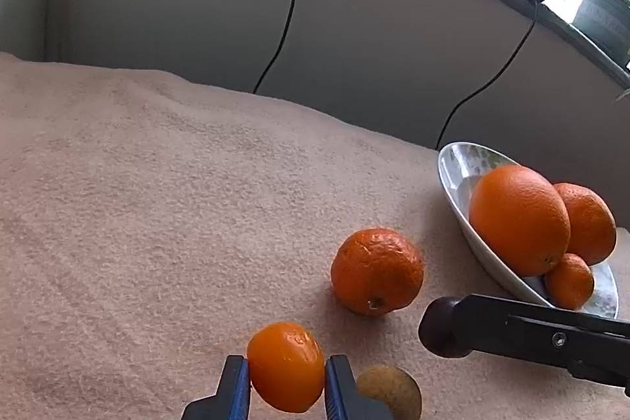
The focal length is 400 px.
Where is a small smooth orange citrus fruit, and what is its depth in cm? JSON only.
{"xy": [286, 358], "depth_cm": 11.6}
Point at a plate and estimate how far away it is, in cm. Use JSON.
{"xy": [463, 164], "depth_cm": 27.9}
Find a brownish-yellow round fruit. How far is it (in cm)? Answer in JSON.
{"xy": [391, 385], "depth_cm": 13.7}
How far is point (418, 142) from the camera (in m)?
0.476
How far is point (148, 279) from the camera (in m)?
0.158
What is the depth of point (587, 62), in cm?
38.4
